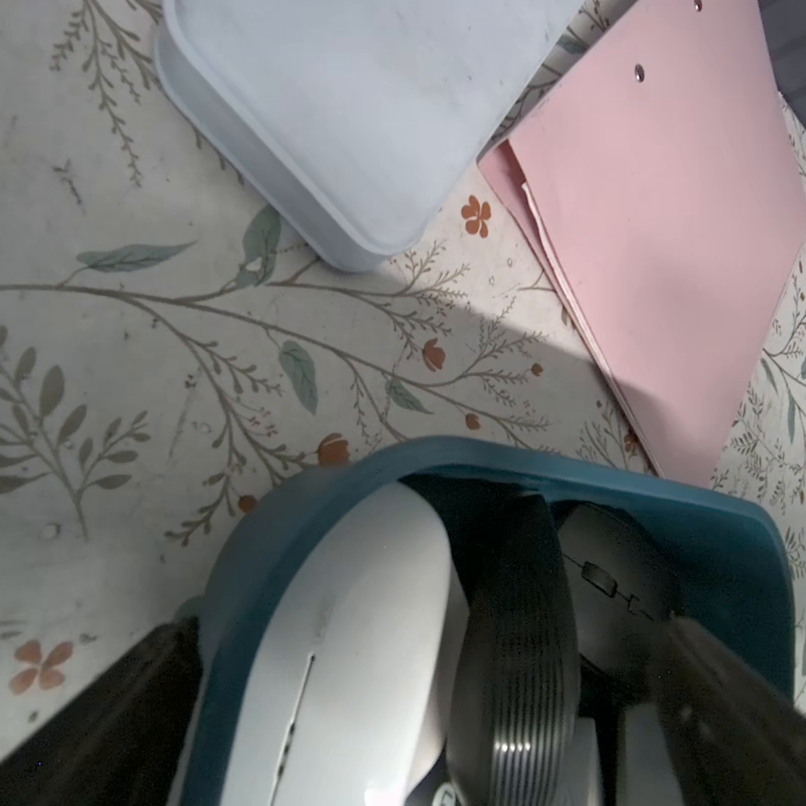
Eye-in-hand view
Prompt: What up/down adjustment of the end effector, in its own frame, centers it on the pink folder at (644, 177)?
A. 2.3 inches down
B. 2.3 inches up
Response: B. 2.3 inches up

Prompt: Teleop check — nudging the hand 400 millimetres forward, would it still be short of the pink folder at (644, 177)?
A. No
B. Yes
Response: A. No

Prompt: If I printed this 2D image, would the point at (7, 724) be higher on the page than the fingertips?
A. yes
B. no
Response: B. no

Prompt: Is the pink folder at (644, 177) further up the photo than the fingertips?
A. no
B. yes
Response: B. yes

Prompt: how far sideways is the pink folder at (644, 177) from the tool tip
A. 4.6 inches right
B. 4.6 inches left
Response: A. 4.6 inches right

